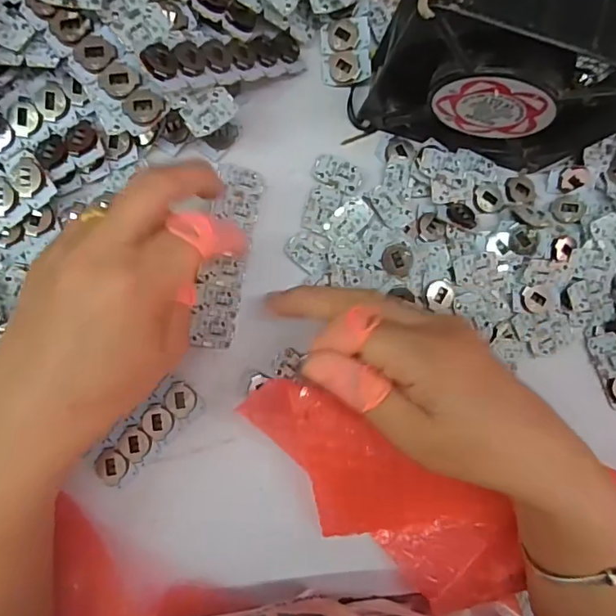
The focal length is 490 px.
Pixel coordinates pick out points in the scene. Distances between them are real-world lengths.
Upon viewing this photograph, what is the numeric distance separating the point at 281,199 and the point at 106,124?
0.105 metres

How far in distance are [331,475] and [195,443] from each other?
8.5cm

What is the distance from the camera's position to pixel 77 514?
0.893 ft

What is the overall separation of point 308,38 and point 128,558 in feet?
1.079

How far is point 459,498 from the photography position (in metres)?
0.298

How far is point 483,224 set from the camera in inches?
12.33

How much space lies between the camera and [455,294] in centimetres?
29.7

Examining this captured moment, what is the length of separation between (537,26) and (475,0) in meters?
0.028

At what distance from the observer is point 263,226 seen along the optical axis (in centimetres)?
30.2

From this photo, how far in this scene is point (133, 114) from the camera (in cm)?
25.1

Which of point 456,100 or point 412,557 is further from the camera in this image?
point 412,557

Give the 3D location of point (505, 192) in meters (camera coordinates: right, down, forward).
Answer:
(0.125, -0.073, 0.313)

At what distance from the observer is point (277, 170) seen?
11.84 inches

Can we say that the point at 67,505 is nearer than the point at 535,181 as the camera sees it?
Yes

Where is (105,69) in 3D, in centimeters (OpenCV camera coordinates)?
(-10.4, -12.2, 25.0)

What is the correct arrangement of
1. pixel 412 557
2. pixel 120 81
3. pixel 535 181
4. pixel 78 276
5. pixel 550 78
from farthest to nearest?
pixel 535 181 > pixel 412 557 > pixel 120 81 > pixel 550 78 > pixel 78 276

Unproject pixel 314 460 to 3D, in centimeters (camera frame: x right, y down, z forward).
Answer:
(0.3, 8.1, 25.7)

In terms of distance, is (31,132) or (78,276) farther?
(31,132)

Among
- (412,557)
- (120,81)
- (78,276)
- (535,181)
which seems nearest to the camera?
(78,276)

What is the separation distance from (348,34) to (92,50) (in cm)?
14.6

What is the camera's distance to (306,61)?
0.304 meters

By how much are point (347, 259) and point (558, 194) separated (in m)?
0.146

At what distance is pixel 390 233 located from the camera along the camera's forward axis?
0.296 meters
